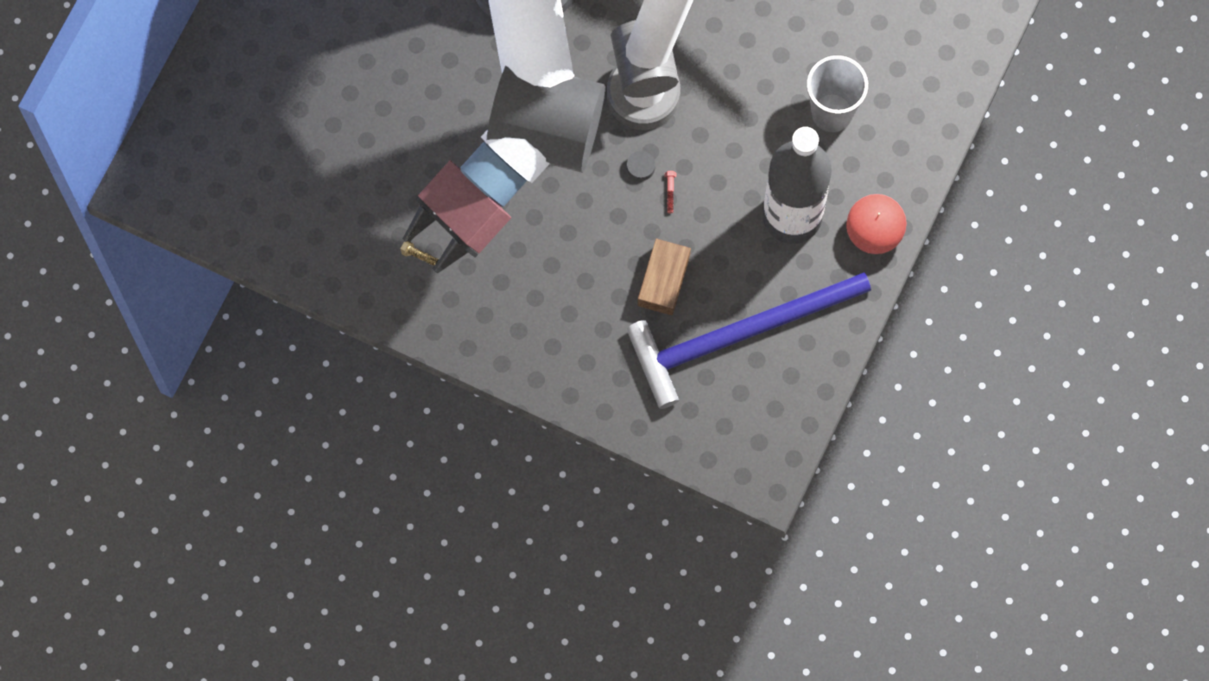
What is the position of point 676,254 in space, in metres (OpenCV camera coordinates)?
(0.091, -0.108, 4.351)

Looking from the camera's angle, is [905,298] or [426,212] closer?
[426,212]

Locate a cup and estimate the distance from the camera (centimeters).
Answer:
[836,92], 443.0 centimeters

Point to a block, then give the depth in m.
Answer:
(664,276), 4.343 m

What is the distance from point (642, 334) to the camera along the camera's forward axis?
4.331 meters

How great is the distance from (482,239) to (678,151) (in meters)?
0.397

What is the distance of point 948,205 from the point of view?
5388 millimetres

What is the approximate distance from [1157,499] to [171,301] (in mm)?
1520

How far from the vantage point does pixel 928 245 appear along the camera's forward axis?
537.1 centimetres

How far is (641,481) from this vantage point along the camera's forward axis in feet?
17.294

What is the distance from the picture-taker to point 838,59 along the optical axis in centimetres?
434.2

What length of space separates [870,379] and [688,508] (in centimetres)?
34.6

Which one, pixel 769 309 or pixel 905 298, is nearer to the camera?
pixel 769 309

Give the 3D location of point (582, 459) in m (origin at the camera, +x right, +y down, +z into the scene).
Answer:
(-0.034, 0.181, 5.281)

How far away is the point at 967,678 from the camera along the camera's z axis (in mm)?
5191

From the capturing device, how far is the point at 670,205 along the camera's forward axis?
14.414 ft

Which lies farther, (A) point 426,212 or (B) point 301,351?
(B) point 301,351

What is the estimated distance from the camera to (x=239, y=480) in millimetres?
5273

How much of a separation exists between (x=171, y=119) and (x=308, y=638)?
1070mm
